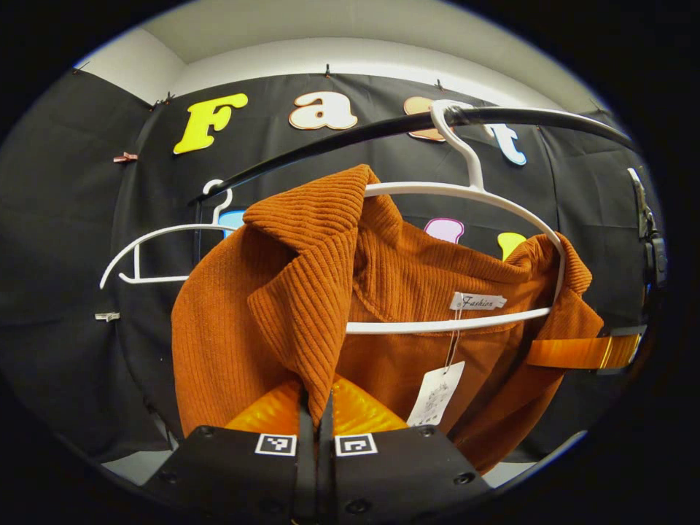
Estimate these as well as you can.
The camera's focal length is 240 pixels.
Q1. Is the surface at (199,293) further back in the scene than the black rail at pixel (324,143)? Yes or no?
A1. No

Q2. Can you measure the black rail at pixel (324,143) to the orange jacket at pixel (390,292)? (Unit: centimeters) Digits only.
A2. 17.7

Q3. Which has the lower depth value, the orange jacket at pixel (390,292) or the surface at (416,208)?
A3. orange jacket at pixel (390,292)

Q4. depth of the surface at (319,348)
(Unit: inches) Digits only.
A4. 3.7

